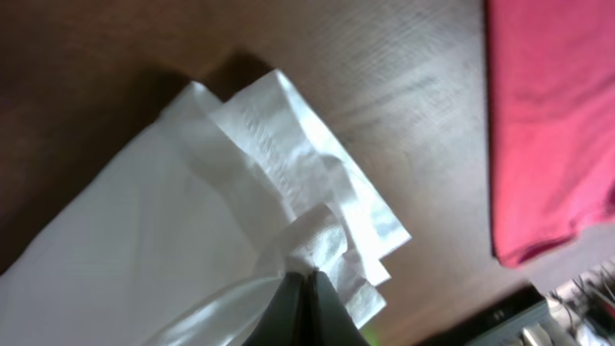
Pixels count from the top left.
does the spot at (154, 154) sit closer to the lens than the spot at (578, 136) does
(Y/N)
Answer:
Y
If I drew a straight line from the spot at (83, 133) to the spot at (166, 117), how long would it be?
Answer:
approx. 3.3 cm
Check: the spot at (275, 174) nearer than 10 cm to camera? (Y/N)
Answer:
N
The spot at (166, 117) — depth?
Answer:
approx. 12.9 cm
Please tell me the depth of the spot at (83, 133) as seen from the camera.
Answer:
approx. 12.4 cm
In this picture, how far from the camera is the spot at (375, 132)?
Answer:
approx. 16.3 cm
